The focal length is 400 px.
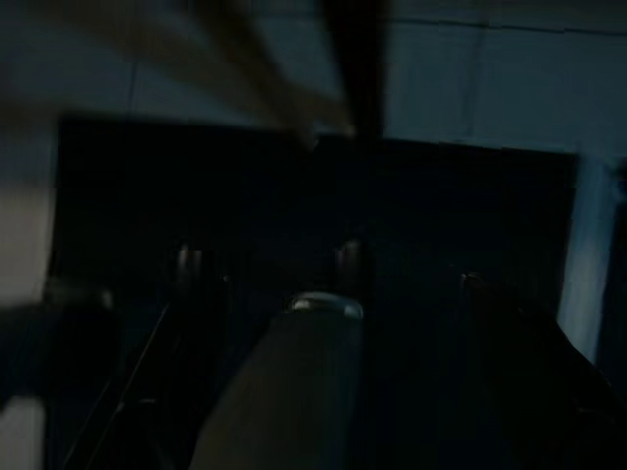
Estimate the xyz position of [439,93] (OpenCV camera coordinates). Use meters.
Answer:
(0.201, -0.217, 0.623)

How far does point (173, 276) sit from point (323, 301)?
1.564 feet

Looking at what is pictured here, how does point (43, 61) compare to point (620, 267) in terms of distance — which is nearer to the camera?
point (620, 267)

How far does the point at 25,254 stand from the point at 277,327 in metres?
0.715

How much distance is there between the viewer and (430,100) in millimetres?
624

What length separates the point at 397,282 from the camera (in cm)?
62.1

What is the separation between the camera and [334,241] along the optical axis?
0.640m

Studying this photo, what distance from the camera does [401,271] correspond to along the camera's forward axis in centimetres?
62.1

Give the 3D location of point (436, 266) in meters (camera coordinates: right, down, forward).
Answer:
(0.193, 0.056, 0.614)

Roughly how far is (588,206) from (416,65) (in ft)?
1.105

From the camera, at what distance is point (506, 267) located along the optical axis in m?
0.599

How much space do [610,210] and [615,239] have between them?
0.044 m

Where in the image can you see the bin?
[197, 196]

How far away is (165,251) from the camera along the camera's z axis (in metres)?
0.688

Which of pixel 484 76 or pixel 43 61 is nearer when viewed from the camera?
pixel 484 76

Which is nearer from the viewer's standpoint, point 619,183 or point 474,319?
point 474,319

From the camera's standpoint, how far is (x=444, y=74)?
0.623 meters

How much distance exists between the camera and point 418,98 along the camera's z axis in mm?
627
